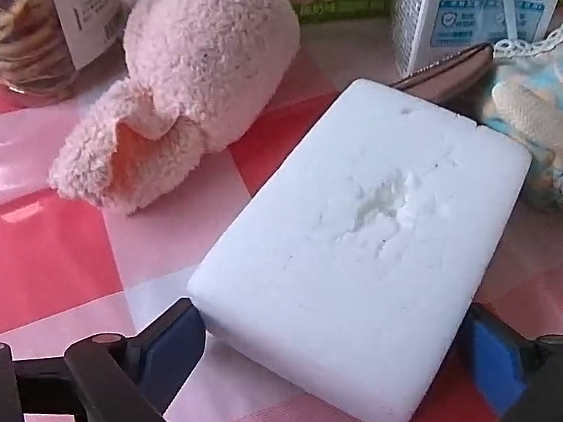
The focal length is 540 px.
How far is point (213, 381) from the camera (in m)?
0.15
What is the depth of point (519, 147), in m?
0.16
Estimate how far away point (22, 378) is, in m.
0.08
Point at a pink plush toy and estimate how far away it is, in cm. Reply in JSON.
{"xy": [209, 42], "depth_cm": 17.5}
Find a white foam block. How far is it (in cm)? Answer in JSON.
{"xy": [345, 279], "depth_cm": 13.6}
